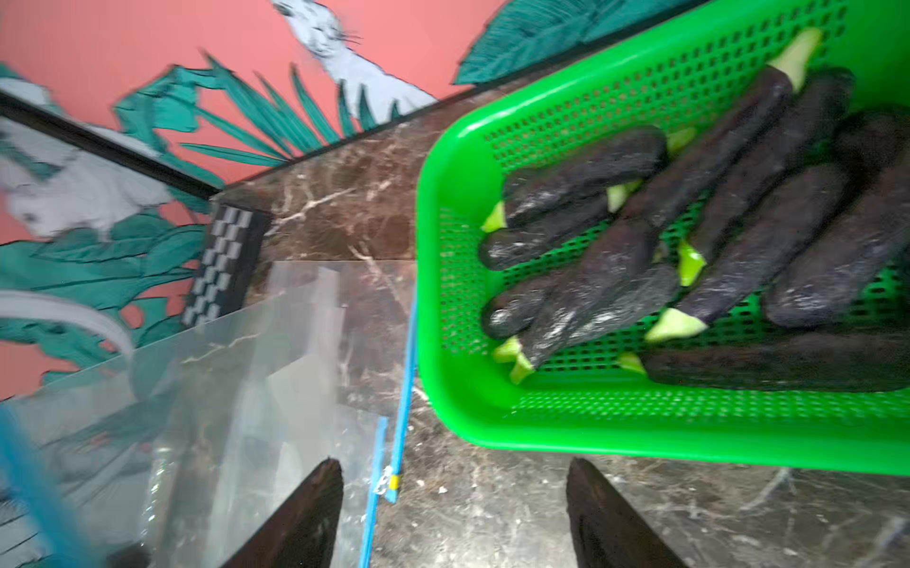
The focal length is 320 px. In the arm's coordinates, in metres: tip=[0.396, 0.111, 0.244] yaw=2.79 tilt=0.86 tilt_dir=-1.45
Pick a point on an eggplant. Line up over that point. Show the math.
Eggplant: at (807, 123)
Going straight down, the gripper lands at: (550, 427)
Gap right in the image: about 0.181 m
Gap up in the image: about 0.190 m
Image right, in the arm's axes = (cos(yaw), sin(yaw)) = (cos(2.79), sin(2.79)) = (-0.939, 0.344)
Image up, in the arm's axes = (-sin(yaw), cos(yaw)) = (-0.344, -0.939)
Move = gap right * image right + gap up * image up = 0.181 * (-0.939, 0.344) + 0.190 * (-0.344, -0.939) = (-0.235, -0.116) m
Goal = tip + move = (0.396, 0.111) + (-0.235, -0.116) = (0.161, -0.005) m
Length of the move = sqrt((-0.235)^2 + (-0.116)^2) = 0.262 m
Lined up before moving (within 0.02 m)? 0.262 >= 0.02, so no
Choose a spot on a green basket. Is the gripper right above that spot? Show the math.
Green basket: at (668, 79)
Going straight down, the gripper lands at: (550, 427)
Gap right in the image: about 0.104 m
Gap up in the image: about 0.234 m
Image right, in the arm's axes = (cos(yaw), sin(yaw)) = (cos(2.79), sin(2.79)) = (-0.939, 0.344)
Image up, in the arm's axes = (-sin(yaw), cos(yaw)) = (-0.344, -0.939)
Move = gap right * image right + gap up * image up = 0.104 * (-0.939, 0.344) + 0.234 * (-0.344, -0.939) = (-0.178, -0.184) m
Goal = tip + move = (0.396, 0.111) + (-0.178, -0.184) = (0.218, -0.073) m
Length of the move = sqrt((-0.178)^2 + (-0.184)^2) = 0.256 m
Lined up (within 0.02 m)? 0.256 >= 0.02, so no
